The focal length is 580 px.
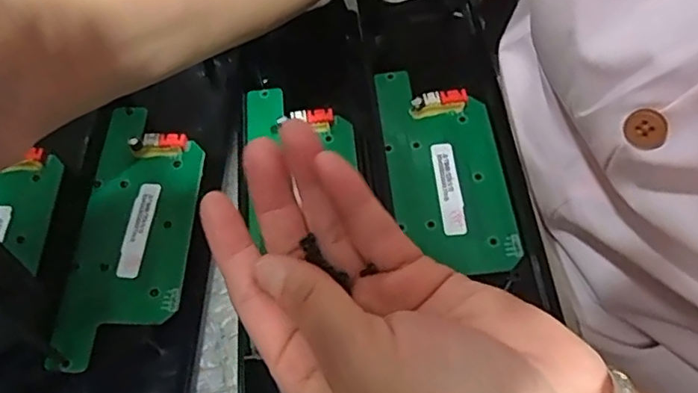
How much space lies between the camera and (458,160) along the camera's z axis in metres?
0.287

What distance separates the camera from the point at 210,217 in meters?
0.202

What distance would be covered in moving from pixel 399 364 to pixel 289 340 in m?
0.047

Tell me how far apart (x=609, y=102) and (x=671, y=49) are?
23 mm

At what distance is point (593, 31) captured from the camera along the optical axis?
0.591 feet

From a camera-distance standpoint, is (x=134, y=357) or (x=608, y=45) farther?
(x=134, y=357)

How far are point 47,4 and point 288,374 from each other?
0.428 ft

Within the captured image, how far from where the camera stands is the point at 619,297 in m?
0.287

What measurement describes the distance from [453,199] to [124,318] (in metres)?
0.161

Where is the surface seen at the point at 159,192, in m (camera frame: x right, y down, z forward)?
(-0.094, -0.002, 0.282)

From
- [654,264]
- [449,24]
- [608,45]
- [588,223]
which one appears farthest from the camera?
[449,24]

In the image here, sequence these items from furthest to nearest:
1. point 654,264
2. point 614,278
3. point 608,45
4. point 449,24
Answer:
point 449,24
point 614,278
point 654,264
point 608,45

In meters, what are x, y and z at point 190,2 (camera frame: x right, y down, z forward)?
(-0.059, -0.072, 0.212)

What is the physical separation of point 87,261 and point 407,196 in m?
0.155

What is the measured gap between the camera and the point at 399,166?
287 mm

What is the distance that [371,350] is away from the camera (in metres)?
0.157

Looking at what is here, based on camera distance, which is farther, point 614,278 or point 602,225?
point 614,278

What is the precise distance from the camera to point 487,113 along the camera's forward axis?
300mm

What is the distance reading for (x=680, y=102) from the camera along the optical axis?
6.53 inches

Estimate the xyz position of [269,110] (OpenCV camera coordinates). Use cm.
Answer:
(-4.2, -4.5, 30.5)

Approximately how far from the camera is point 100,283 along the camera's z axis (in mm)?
261

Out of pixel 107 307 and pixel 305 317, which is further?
pixel 107 307

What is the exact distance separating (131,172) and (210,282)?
72mm
